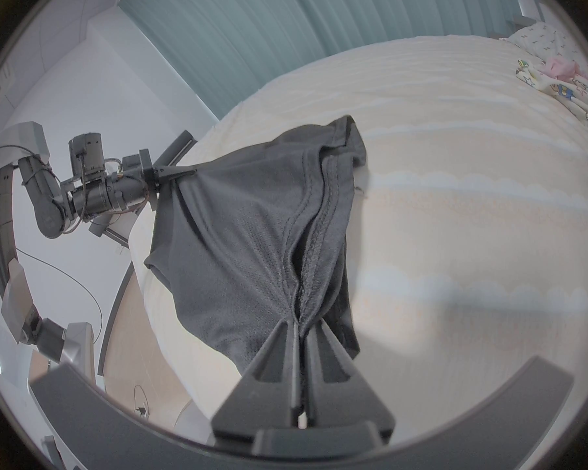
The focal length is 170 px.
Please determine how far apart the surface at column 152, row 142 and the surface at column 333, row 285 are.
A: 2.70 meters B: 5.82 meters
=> A
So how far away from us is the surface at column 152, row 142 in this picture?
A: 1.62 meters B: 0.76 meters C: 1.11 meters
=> A
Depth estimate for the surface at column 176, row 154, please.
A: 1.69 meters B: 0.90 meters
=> A
